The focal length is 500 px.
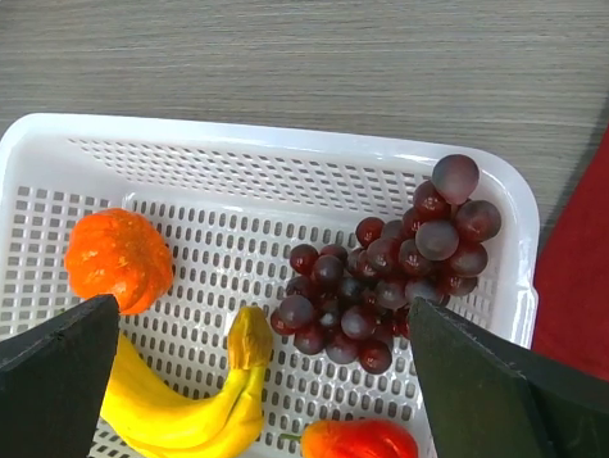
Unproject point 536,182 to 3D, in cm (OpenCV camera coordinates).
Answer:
(14.8, -2.9, 33.0)

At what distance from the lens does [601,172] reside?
1.021 feet

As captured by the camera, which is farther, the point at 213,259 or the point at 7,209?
the point at 213,259

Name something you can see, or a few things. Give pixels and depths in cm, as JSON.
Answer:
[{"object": "white basket", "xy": [244, 144], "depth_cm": 28.2}]

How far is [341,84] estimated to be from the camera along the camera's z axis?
37.4 centimetres

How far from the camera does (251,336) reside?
1.079 feet

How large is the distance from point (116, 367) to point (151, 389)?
0.031 m

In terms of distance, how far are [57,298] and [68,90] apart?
200 mm

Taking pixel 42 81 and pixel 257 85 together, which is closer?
pixel 257 85

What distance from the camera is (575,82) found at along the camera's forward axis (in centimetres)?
32.7

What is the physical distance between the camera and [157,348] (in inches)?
15.91

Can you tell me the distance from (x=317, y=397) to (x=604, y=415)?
0.314 meters

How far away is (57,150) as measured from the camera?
1.144ft

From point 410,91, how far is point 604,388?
301 mm

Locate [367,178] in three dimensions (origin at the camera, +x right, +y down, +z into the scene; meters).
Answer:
(0.035, -0.028, 0.288)

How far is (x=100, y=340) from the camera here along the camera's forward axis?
0.128 metres

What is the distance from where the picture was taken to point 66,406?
10.7 centimetres

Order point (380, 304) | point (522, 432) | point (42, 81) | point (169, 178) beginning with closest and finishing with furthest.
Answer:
point (522, 432), point (380, 304), point (169, 178), point (42, 81)
